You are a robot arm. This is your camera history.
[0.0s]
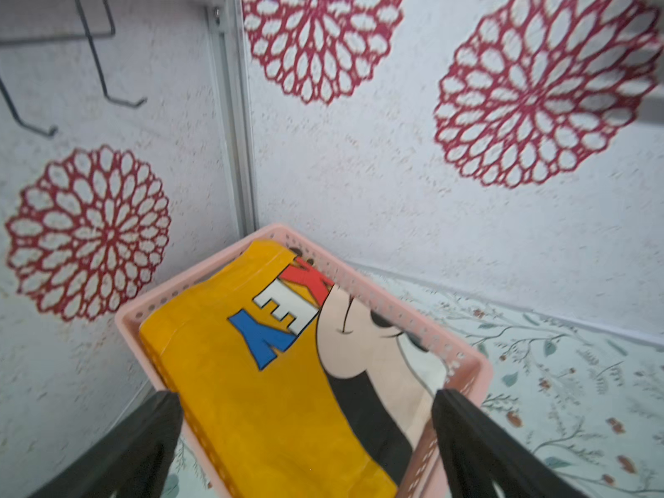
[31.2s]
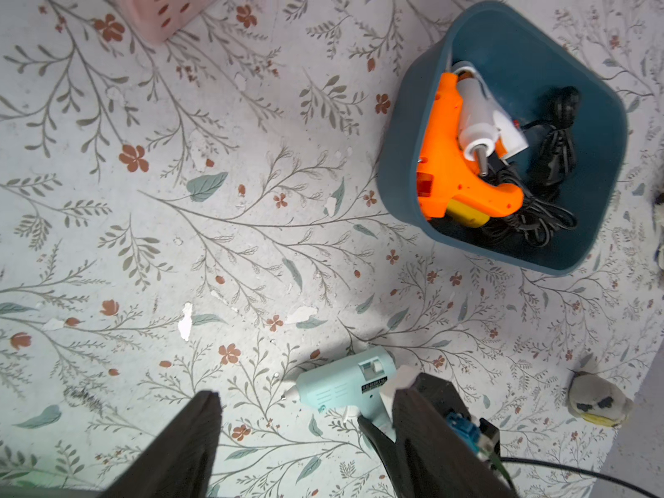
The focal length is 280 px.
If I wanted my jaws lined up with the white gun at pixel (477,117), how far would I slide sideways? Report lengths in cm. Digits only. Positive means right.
12.7
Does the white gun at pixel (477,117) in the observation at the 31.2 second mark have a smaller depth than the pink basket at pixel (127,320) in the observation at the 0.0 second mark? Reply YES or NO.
YES
